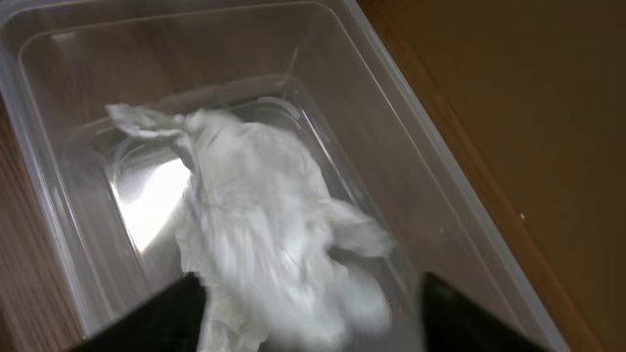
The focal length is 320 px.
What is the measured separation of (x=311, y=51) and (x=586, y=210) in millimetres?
280

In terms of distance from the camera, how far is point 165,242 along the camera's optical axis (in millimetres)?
212

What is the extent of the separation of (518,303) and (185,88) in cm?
27.0

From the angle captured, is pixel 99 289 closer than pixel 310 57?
Yes

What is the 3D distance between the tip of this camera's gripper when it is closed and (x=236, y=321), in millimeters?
109

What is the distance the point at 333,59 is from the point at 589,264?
0.996 ft

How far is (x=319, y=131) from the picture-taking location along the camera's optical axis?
281 mm

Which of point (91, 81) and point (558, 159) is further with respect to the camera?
point (558, 159)

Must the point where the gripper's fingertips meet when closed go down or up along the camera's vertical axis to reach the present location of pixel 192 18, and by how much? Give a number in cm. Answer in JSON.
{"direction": "up", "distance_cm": 13.0}

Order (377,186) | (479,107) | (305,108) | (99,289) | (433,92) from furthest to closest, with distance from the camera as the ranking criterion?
(433,92) → (479,107) → (305,108) → (377,186) → (99,289)

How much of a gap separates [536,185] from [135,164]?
1.169 feet

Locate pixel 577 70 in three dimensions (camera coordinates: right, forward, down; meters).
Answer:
(0.213, 0.254, -0.086)

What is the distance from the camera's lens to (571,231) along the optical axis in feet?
0.98

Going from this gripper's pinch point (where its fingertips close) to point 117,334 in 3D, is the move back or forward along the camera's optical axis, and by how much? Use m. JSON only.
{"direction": "back", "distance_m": 0.036}

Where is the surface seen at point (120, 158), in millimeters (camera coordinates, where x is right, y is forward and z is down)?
(-136, 222, -13)

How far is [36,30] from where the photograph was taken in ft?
0.51

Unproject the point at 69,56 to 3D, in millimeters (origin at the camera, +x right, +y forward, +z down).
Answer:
(-139, 178, -69)

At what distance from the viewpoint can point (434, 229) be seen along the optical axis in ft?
0.70

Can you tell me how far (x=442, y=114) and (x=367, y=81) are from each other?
0.574 feet

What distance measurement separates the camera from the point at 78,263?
194mm

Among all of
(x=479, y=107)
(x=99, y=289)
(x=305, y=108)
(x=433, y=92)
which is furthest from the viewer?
(x=433, y=92)

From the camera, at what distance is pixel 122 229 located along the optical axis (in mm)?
207

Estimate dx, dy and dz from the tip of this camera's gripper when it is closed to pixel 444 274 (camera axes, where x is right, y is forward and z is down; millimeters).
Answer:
(92, 126, 35)

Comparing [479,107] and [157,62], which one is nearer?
[157,62]

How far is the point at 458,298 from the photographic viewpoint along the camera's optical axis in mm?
74

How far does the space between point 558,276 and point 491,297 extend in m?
0.20

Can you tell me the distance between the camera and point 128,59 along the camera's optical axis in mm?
198
